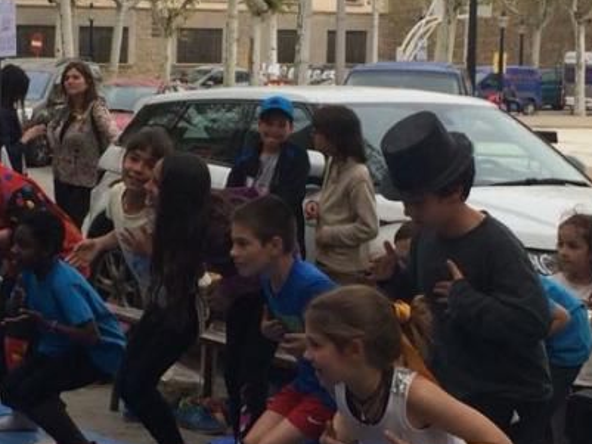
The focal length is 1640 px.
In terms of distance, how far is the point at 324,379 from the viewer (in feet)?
16.1

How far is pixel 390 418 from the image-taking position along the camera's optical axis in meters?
4.84

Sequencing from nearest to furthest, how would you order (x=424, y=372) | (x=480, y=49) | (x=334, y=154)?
1. (x=424, y=372)
2. (x=334, y=154)
3. (x=480, y=49)

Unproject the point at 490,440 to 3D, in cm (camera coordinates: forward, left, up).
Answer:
(471, -55, -62)

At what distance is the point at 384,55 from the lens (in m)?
79.4

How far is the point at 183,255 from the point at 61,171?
15.5 ft

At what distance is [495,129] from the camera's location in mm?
10625

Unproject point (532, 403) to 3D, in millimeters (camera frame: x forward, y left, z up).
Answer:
(5765, -810, -626)

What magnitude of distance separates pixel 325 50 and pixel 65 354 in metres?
65.5

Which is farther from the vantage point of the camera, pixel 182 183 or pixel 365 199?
pixel 365 199

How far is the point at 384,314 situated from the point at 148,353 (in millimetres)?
2503

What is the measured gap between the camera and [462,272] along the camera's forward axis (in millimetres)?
5519

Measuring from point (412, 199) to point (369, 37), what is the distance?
222 ft

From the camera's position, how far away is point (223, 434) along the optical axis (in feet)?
28.5

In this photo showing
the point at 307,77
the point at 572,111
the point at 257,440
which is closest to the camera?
the point at 257,440

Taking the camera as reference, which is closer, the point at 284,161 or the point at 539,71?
the point at 284,161

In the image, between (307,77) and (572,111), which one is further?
(572,111)

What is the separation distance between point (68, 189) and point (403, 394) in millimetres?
7209

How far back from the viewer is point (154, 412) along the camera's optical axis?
723 centimetres

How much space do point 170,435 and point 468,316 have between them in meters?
2.34

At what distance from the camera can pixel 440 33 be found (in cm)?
5359

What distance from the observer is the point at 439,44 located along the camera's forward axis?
52859mm

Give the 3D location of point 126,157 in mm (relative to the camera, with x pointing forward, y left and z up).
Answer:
(7849, 815, 312)
